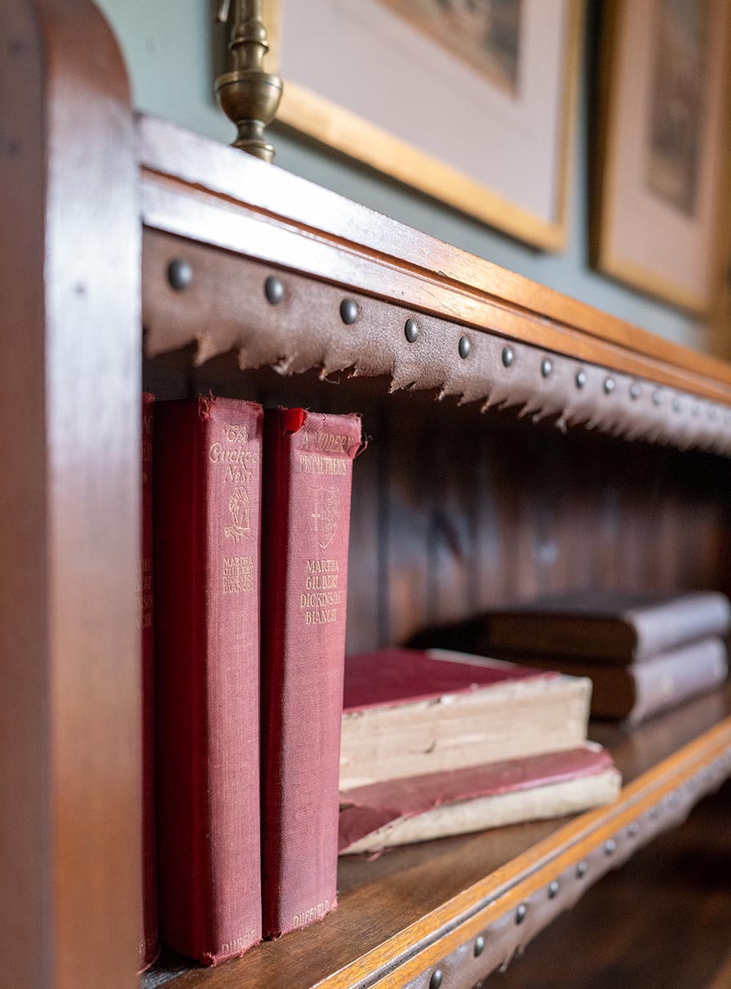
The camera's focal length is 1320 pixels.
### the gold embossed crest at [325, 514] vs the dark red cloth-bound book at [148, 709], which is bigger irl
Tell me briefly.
Larger one: the dark red cloth-bound book.

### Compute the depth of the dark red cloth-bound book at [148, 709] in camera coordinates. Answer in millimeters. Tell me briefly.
441 mm, roughly.

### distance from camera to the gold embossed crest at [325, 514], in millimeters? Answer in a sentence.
It's 469 mm away.

